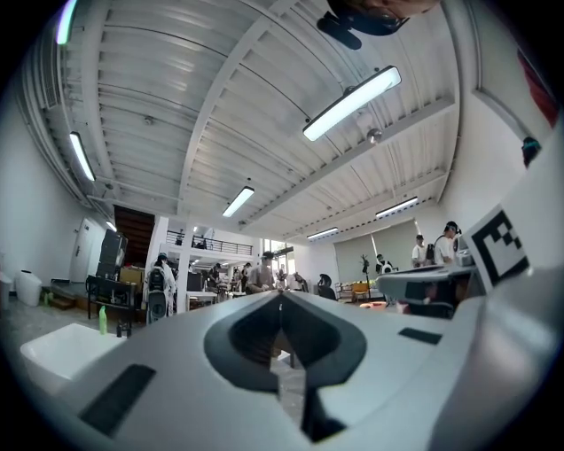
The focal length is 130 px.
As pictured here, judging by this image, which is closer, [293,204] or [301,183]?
[301,183]

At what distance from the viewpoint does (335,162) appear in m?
1.949

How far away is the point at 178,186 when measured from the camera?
225.3cm

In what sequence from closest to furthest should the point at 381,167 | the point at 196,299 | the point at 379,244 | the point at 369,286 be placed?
the point at 381,167 < the point at 196,299 < the point at 369,286 < the point at 379,244

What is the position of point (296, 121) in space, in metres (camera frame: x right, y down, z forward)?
(0.183, -1.288, 1.410)

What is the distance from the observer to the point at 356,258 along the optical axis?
474.0 cm

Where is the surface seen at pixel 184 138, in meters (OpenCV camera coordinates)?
(-1.345, -1.201, 1.398)

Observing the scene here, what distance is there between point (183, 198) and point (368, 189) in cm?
408.9

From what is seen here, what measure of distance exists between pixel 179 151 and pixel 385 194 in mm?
4373

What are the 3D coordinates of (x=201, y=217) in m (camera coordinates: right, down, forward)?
(-2.271, -0.227, 3.449)

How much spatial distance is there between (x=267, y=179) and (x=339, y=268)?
4.577 metres

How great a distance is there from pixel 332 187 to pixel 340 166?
81.6 cm

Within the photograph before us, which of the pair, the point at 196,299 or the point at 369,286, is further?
the point at 369,286

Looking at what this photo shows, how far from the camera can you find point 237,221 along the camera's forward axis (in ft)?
13.057

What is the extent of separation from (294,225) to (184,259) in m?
3.387

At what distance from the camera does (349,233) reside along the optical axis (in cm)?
500.0

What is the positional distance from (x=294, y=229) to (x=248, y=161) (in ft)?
10.481

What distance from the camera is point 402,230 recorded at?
12.605 ft

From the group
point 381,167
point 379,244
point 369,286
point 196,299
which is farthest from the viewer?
point 379,244

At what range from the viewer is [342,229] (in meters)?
5.070

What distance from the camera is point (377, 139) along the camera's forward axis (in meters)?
1.210

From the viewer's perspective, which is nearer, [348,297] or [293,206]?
[293,206]

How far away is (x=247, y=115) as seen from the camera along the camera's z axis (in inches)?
50.98
